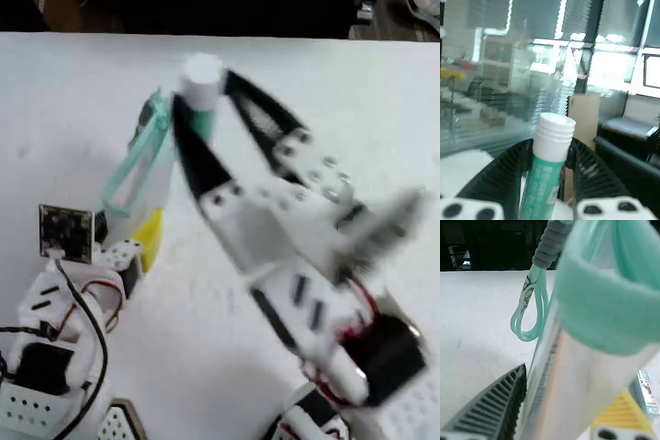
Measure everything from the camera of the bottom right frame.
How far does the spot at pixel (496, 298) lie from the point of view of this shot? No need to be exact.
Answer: Around 373 millimetres.
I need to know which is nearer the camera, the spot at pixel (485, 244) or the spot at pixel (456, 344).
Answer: Looks like the spot at pixel (456, 344).
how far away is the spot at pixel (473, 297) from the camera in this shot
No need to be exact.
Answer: 367 millimetres or so.
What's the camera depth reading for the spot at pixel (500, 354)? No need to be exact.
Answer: The spot at pixel (500, 354) sits about 286 millimetres away.
